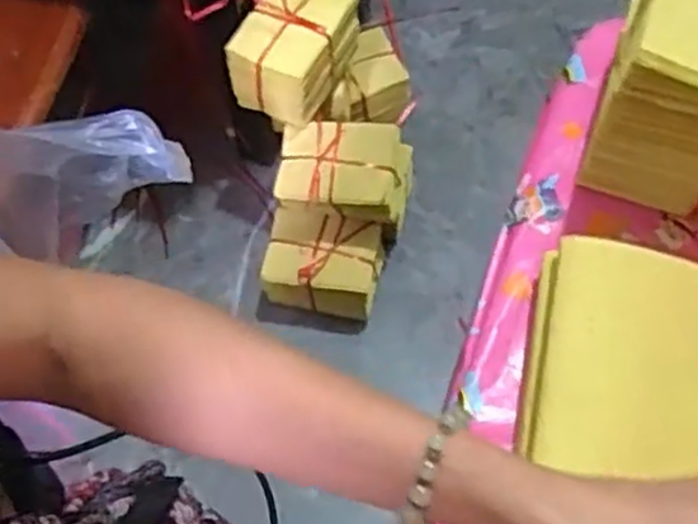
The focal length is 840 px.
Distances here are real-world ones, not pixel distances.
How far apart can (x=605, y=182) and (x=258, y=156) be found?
95.4cm

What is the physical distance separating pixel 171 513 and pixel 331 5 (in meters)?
0.736

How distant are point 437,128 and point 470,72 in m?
0.126

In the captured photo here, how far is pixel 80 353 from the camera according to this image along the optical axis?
33.9 centimetres

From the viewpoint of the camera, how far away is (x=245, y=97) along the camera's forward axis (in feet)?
3.853

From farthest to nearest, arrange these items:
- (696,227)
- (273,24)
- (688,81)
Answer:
(273,24) > (696,227) > (688,81)

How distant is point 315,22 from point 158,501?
704mm

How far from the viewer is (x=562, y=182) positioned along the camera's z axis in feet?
1.767

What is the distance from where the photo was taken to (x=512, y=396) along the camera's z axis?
1.560 feet

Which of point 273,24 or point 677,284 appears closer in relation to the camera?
point 677,284

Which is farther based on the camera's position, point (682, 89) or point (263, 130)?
point (263, 130)

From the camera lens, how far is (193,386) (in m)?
0.346

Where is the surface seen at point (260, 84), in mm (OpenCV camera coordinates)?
(-120, -241, 1138)

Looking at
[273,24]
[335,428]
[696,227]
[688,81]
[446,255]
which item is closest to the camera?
[335,428]

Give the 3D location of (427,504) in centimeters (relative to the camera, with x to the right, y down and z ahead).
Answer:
(3.0, 9.2, 31.8)

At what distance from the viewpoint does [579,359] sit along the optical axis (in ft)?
1.442

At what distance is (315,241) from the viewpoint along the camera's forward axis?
1228 mm

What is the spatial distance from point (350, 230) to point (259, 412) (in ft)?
2.930

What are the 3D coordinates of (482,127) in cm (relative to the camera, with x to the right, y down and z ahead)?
(23.1, -23.2, 144.1)

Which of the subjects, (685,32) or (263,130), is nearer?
(685,32)

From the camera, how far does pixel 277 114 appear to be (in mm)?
1171

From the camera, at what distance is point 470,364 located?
1.632 feet

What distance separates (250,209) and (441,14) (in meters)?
0.528
